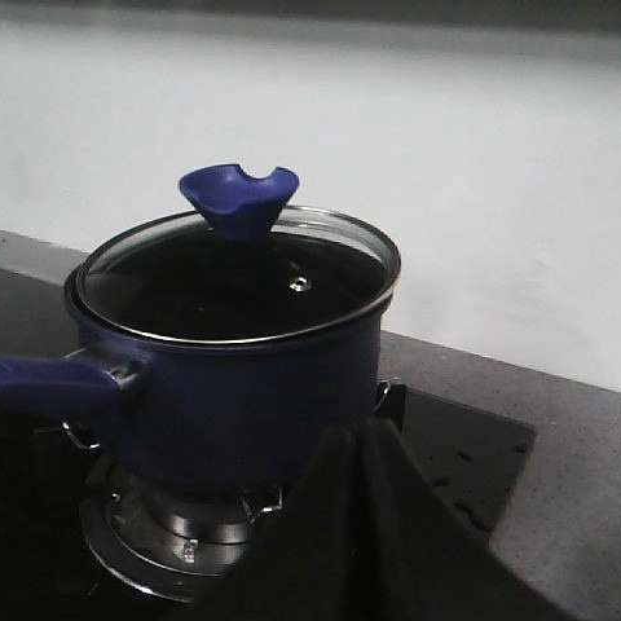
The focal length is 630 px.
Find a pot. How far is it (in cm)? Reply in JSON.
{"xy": [208, 384], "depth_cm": 27.6}
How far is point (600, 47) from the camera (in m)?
0.477
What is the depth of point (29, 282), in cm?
69.0
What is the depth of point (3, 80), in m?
0.746
